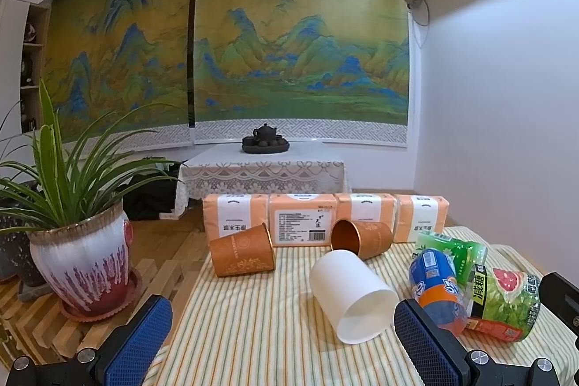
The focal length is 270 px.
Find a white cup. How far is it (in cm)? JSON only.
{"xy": [357, 302], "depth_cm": 23.9}
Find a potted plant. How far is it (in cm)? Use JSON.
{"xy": [78, 228], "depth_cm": 24.1}
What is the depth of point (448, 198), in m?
1.40
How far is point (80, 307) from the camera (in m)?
0.28
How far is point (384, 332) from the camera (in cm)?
27.9
